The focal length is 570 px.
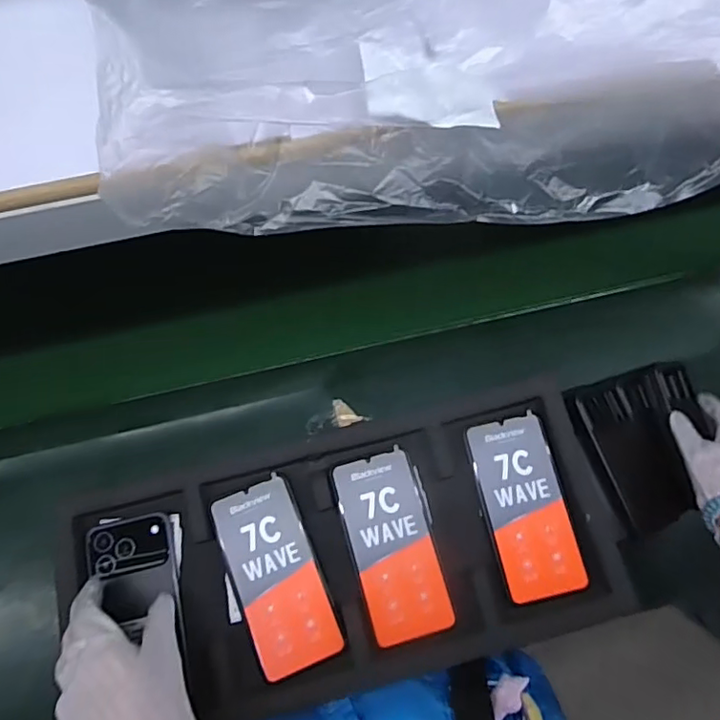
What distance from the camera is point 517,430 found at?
544mm

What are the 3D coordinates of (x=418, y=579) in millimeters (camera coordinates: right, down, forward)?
(52, 196, 508)

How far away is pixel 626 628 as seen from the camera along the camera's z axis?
1.40 m

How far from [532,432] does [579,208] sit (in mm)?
256

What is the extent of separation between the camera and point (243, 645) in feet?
1.61

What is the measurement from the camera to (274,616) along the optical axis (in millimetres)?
494

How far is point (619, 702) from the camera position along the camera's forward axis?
1371 mm

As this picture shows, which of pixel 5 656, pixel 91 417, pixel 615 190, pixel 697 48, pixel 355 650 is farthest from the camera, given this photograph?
pixel 91 417

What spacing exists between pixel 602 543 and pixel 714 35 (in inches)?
15.66

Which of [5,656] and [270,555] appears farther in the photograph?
[5,656]

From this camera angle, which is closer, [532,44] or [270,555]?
[532,44]

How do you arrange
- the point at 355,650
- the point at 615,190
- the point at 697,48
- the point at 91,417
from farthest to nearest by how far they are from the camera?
the point at 91,417, the point at 355,650, the point at 615,190, the point at 697,48

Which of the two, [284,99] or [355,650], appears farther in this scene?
[355,650]

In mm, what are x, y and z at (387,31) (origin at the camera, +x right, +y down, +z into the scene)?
(17, -207, 358)

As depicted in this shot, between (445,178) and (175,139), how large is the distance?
6.22 inches

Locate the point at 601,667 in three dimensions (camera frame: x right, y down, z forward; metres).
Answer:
(0.597, 0.763, 1.407)

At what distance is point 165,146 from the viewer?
31.3cm

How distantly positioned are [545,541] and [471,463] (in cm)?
9.5

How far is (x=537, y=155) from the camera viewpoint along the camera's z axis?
362mm

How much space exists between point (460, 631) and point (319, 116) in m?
0.43

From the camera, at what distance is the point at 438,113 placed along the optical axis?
357mm

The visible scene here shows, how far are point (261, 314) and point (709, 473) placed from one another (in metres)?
0.62

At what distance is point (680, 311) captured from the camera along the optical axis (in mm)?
793
